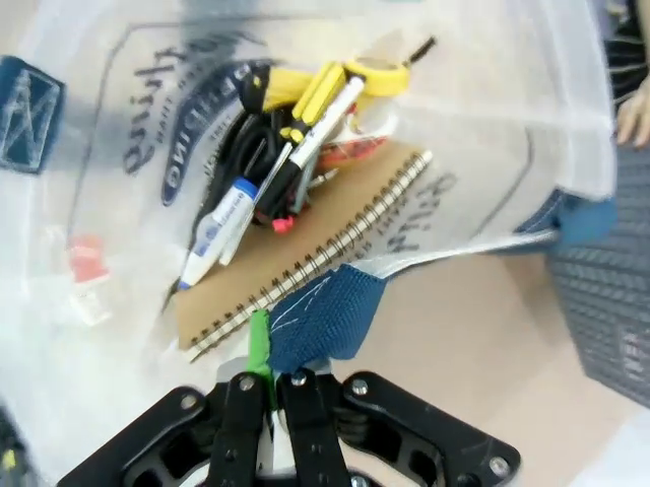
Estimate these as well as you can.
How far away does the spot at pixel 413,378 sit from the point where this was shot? 0.372 meters.
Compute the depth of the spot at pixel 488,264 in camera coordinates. The depth is 0.365 meters.
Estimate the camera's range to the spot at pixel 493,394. The camera is 0.384 meters from the spot at pixel 493,394.
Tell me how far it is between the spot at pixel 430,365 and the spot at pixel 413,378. It comes to 0.022 meters.
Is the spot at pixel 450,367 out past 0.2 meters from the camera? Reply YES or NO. YES
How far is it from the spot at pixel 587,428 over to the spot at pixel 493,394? roughly 0.220 meters
